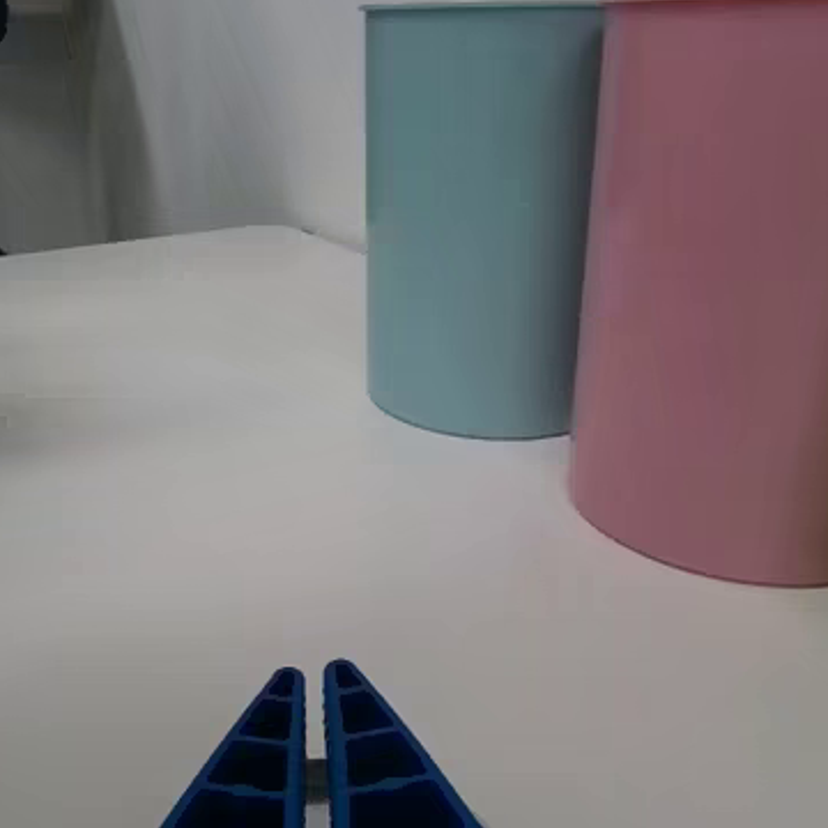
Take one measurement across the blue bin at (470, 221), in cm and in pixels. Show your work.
Actual size ≈ 21.6 cm
Opposite edges: (485, 5), (485, 438)
Size in the image = 438 − 5 = 433 px
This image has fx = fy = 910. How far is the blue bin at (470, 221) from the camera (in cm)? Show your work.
Distance from the camera = focal length × actual size ÷ size in the image = 910 × 21.6 ÷ 433 = 45.4 cm
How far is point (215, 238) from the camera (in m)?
1.002
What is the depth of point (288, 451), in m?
0.492
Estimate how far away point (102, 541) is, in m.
0.408
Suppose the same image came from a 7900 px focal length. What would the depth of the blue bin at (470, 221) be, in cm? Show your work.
Distance from the camera = focal length × actual size ÷ size in the image = 7900 × 21.6 ÷ 433 = 394.1 cm
